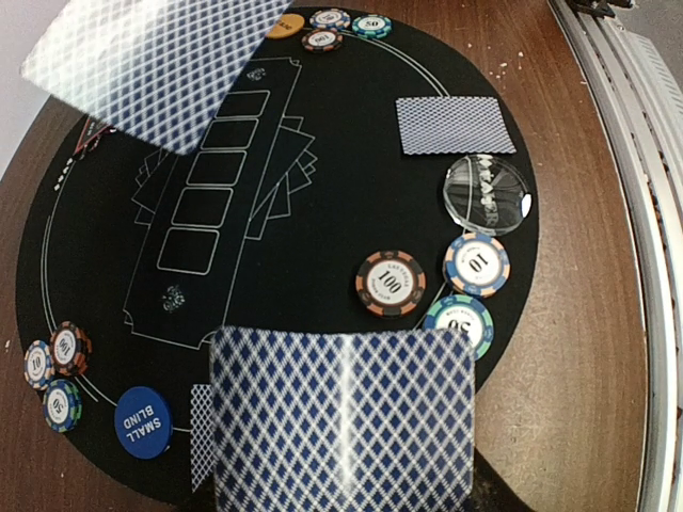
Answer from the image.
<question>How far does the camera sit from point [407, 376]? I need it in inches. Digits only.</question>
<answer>2.6</answer>
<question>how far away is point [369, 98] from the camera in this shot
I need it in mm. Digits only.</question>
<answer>272</answer>
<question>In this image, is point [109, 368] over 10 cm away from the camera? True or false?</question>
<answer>True</answer>
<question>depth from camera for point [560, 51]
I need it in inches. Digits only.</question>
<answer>11.3</answer>
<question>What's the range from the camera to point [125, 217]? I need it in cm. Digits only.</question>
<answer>25.5</answer>
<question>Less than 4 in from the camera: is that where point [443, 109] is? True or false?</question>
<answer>False</answer>
